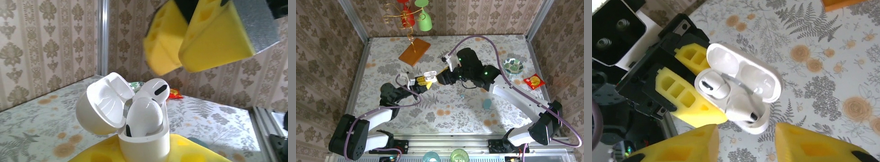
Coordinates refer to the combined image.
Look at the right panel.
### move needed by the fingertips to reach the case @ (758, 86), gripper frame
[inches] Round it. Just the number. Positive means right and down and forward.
0, 0, 1

